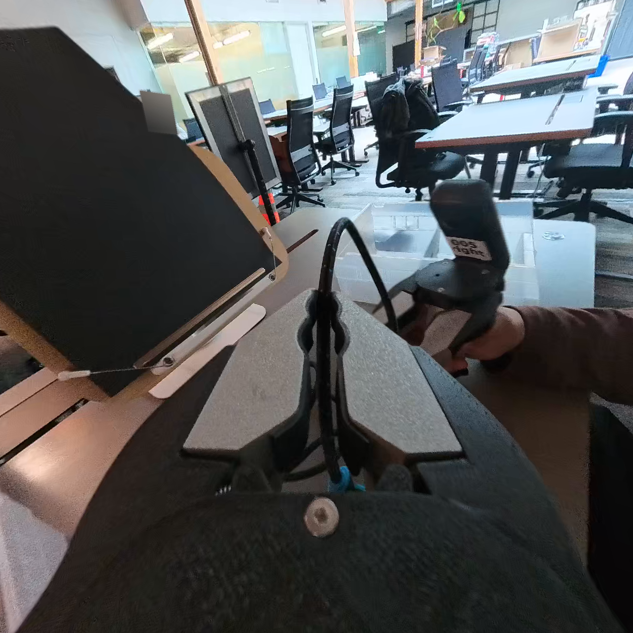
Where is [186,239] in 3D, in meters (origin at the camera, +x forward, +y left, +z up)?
(0.386, 0.174, 0.104)

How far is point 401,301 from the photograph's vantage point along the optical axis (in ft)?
0.896

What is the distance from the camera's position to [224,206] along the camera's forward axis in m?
0.431

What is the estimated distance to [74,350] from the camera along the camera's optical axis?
0.292 metres

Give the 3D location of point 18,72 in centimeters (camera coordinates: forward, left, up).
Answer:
(36.0, 36.4, 29.9)

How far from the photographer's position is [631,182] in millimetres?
1453

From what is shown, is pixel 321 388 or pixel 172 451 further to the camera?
pixel 321 388

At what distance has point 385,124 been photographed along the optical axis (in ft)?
6.220

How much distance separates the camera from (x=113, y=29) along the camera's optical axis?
509.1 centimetres

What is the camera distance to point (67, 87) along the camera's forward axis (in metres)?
0.380

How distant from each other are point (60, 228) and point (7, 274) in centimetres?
6.8

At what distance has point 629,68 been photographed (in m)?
3.610

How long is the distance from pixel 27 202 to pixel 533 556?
453mm

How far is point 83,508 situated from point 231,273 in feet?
1.036

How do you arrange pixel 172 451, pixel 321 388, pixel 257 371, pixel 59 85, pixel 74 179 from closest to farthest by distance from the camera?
pixel 172 451 < pixel 257 371 < pixel 321 388 < pixel 74 179 < pixel 59 85

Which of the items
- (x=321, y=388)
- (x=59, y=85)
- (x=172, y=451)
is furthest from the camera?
(x=59, y=85)

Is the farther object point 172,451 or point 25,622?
point 172,451

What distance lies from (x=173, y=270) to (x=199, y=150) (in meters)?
0.203

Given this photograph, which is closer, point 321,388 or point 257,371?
point 257,371

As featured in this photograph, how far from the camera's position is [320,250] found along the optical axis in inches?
27.30

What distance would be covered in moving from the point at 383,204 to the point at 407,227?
68 millimetres

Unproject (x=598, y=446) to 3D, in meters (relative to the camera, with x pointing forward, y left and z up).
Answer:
(0.361, -0.370, -0.169)

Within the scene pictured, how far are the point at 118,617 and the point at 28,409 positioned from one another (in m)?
0.595
